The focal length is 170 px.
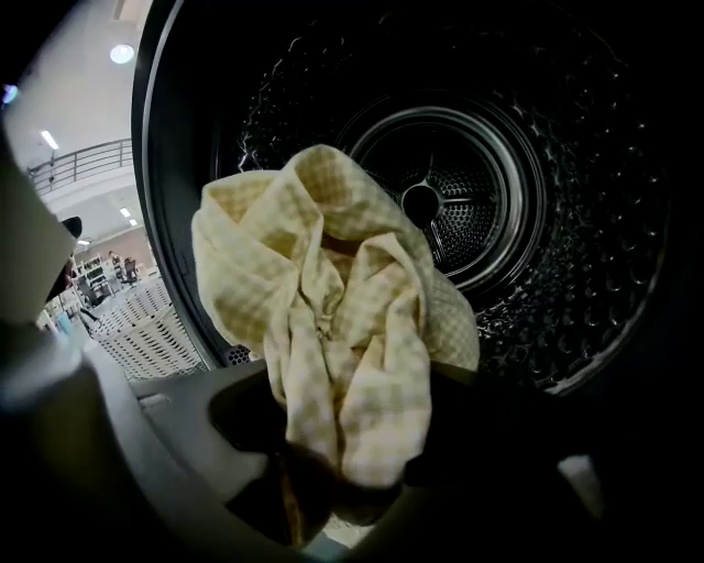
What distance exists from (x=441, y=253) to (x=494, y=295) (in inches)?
6.87

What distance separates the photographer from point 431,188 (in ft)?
1.173

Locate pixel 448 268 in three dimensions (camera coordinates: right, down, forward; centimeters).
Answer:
(27.6, -1.9, 41.6)

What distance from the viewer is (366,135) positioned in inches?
13.76

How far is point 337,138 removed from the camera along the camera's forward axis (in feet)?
1.150

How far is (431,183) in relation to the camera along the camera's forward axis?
35.2 centimetres

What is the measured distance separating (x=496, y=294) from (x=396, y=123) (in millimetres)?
485

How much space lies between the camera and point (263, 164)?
27.8 centimetres

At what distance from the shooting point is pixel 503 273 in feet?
1.050

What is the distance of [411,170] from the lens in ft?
1.190

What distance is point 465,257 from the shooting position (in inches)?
15.04

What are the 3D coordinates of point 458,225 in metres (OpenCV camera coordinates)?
(0.276, -0.125, 0.362)

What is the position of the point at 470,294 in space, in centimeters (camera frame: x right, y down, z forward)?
(32.5, 4.8, 38.2)

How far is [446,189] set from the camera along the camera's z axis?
1.123 feet
